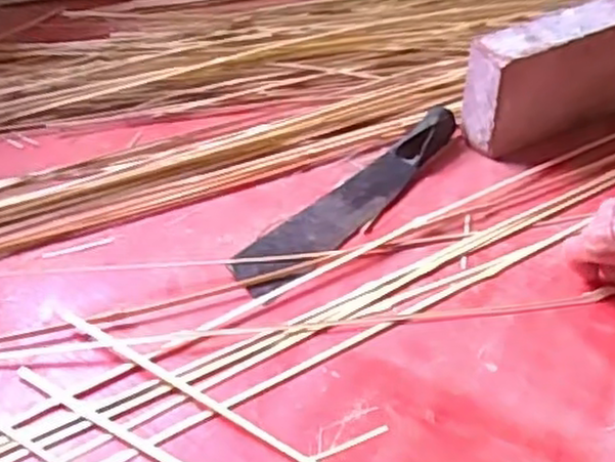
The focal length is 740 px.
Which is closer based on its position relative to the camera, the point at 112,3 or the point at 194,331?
the point at 194,331

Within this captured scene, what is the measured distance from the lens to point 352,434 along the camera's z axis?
51.8 cm

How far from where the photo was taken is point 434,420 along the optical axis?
1.722 feet

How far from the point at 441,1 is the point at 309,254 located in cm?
42.5

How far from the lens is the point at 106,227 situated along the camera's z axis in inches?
26.44

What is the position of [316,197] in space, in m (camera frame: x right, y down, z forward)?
(0.009, -0.031, 0.690)

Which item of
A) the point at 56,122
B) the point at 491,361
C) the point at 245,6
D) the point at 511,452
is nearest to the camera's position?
the point at 511,452

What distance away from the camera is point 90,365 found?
570 millimetres

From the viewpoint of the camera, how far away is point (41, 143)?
0.761 m

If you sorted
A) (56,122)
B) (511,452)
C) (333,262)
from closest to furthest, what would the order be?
(511,452)
(333,262)
(56,122)

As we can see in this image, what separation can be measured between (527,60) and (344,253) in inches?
9.34

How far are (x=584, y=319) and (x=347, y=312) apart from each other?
186 mm

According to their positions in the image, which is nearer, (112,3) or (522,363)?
(522,363)

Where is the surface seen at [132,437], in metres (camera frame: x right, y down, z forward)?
(-0.121, 0.143, 0.519)

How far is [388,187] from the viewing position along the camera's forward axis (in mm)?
687

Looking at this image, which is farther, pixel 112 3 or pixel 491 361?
pixel 112 3

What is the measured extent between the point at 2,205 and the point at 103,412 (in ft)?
0.840

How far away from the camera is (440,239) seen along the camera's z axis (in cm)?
64.4

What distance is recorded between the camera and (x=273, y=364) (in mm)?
558

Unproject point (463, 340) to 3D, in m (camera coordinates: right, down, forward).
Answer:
(0.120, 0.084, 0.573)

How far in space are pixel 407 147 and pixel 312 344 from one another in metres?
0.238

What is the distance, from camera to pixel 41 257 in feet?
2.123

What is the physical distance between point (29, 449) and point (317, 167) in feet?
1.174
